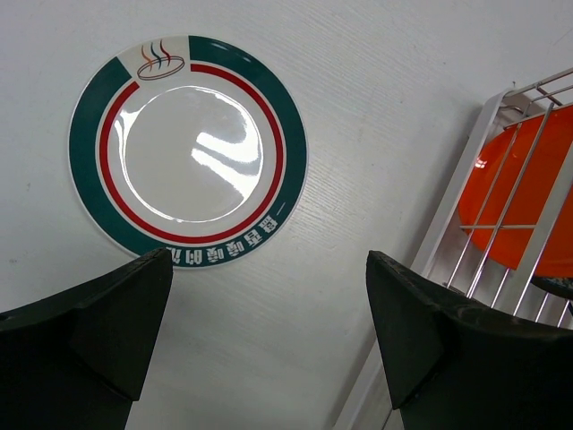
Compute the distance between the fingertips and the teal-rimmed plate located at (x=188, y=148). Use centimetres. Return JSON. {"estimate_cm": 19.5}
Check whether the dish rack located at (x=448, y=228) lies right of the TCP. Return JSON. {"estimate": true}
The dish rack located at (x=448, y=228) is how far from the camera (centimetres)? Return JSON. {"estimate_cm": 36.0}
